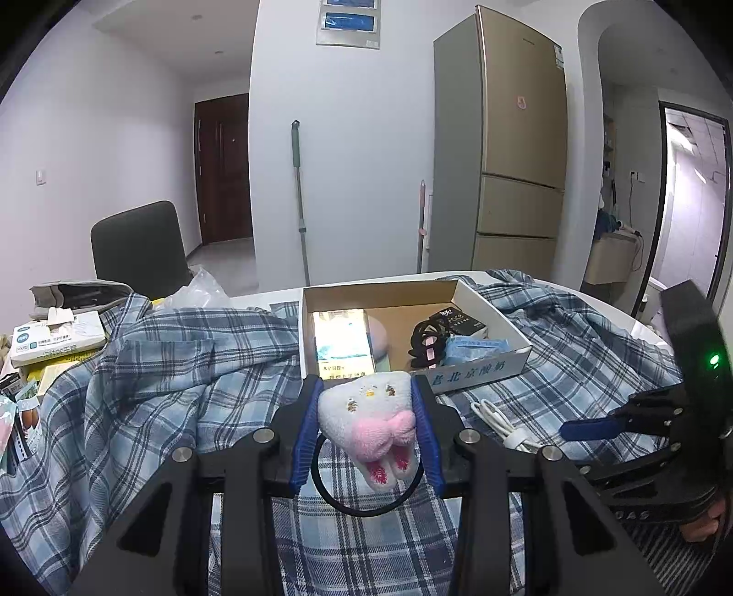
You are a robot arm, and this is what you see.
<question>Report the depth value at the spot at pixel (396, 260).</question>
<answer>I'd say 1.564m.</answer>
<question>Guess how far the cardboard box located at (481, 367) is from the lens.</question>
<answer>0.261m, roughly.</answer>
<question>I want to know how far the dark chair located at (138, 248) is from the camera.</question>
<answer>It's 0.708m away.</answer>
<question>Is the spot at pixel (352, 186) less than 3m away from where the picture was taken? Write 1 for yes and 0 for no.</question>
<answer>1</answer>
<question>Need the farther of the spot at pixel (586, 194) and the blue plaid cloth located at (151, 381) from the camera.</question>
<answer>The spot at pixel (586, 194) is further.</answer>
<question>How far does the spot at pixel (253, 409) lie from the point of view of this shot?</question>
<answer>0.232m or so.</answer>
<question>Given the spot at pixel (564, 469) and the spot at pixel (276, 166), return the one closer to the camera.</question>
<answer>The nearer one is the spot at pixel (564, 469).</answer>
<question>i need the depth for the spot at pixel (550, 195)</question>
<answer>Estimated at 1.039m.</answer>
